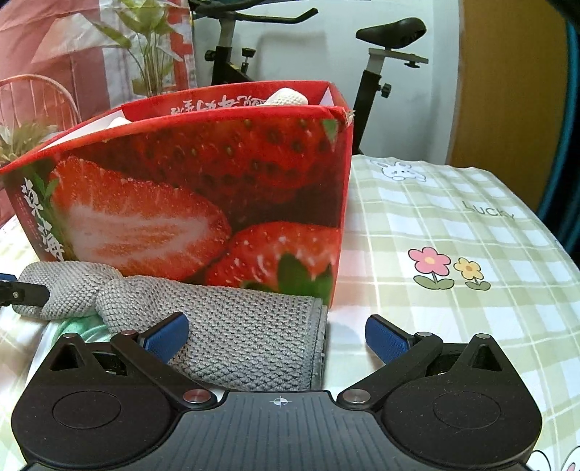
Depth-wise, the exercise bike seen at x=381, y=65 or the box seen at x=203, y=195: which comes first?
the box
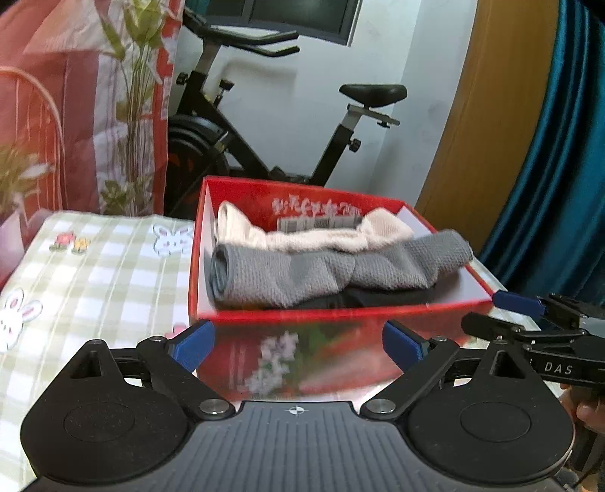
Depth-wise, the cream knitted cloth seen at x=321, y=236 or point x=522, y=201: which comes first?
the cream knitted cloth seen at x=321, y=236
